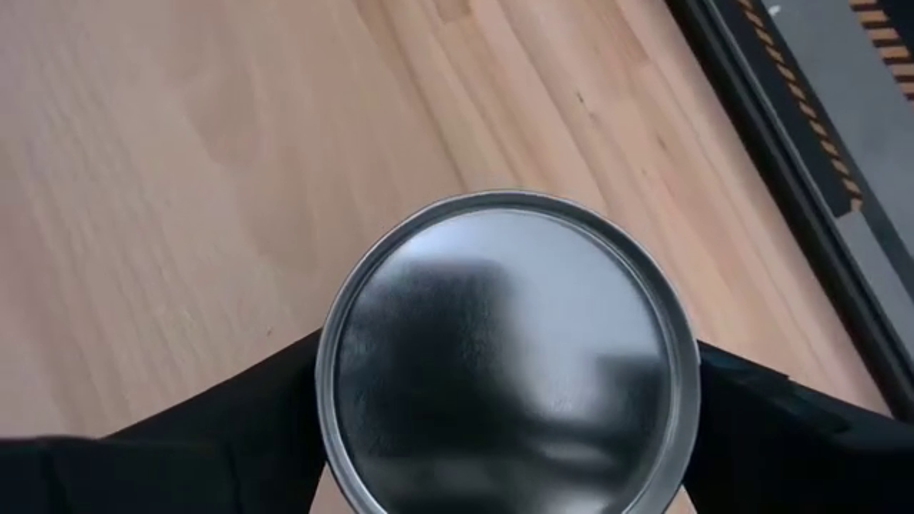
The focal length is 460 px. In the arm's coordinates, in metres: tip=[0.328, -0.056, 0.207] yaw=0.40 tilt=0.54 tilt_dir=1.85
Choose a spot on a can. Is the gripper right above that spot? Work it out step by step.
Can: pixel (509, 356)
Going straight down, the gripper lands at: (497, 338)
Error right in the picture ~ -0.002 m
Error up in the picture ~ -0.003 m
Picture right, in the arm's axes = (cos(yaw), sin(yaw)) = (cos(0.40), sin(0.40)) = (0.921, 0.389)
Picture up, in the arm's axes = (-sin(yaw), cos(yaw)) = (-0.389, 0.921)
Move = error right * picture right + error up * picture up = -0.002 * (0.921, 0.389) + (-0.003) * (-0.389, 0.921) = (-0.001, -0.004) m
New position = tip + move = (0.328, -0.056) + (-0.001, -0.004) = (0.327, -0.060) m
Distance to move = sqrt((-0.001)**2 + (-0.004)**2) = 0.004 m
Lined up (within 0.02 m)? 0.004 < 0.02, so yes
